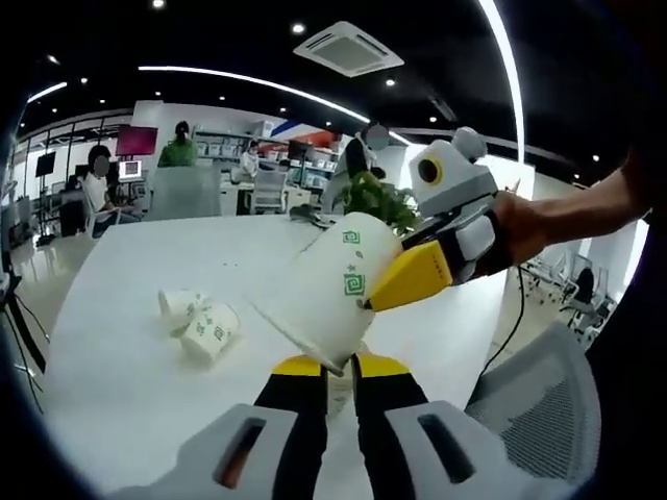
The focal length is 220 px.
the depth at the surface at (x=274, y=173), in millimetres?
2764 mm

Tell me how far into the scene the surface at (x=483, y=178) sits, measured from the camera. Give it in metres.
0.153 m

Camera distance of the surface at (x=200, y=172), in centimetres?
106.8 cm

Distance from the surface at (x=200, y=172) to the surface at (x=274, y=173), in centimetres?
179.1 cm

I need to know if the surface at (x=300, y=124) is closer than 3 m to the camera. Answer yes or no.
no

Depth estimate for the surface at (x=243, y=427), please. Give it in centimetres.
4.6 cm

